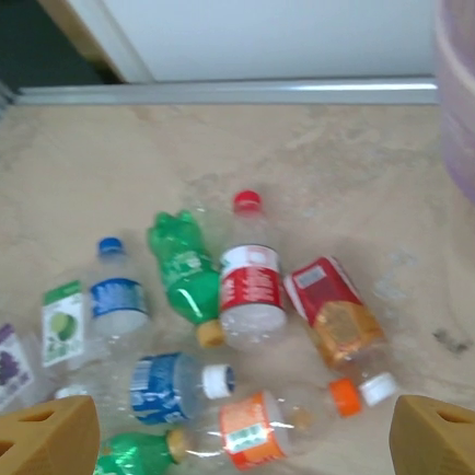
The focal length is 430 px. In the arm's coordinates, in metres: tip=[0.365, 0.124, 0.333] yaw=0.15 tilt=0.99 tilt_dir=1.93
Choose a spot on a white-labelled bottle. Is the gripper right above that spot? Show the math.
White-labelled bottle: pixel (252, 312)
Spot straight below the gripper: (364, 468)
Offset right in the image ≈ -0.076 m
Offset up in the image ≈ 0.125 m
Image right, in the arm's axes = (cos(yaw), sin(yaw)) = (cos(0.15), sin(0.15)) = (0.989, 0.149)
Image up, in the arm's axes = (-sin(yaw), cos(yaw)) = (-0.149, 0.989)
Move = offset right · image right + offset up · image up = -0.076 · (0.989, 0.149) + 0.125 · (-0.149, 0.989) = (-0.094, 0.112) m
Target = tip + move = (0.365, 0.124) + (-0.094, 0.112) = (0.271, 0.236) m
Distance to move = √((-0.094)² + 0.112²) = 0.146 m
Lined up (within 0.02 m)? 0.146 ≥ 0.02, so no
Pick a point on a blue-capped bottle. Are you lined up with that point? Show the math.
Blue-capped bottle: pixel (118, 303)
Spot straight below the gripper: (364, 468)
Offset right in the image ≈ -0.230 m
Offset up in the image ≈ 0.158 m
Image right, in the arm's axes = (cos(yaw), sin(yaw)) = (cos(0.15), sin(0.15)) = (0.989, 0.149)
Image up, in the arm's axes = (-sin(yaw), cos(yaw)) = (-0.149, 0.989)
Move = offset right · image right + offset up · image up = -0.230 · (0.989, 0.149) + 0.158 · (-0.149, 0.989) = (-0.251, 0.122) m
Target = tip + move = (0.365, 0.124) + (-0.251, 0.122) = (0.114, 0.246) m
Distance to move = √((-0.251)² + 0.122²) = 0.279 m
Lined up (within 0.02 m)? 0.279 ≥ 0.02, so no
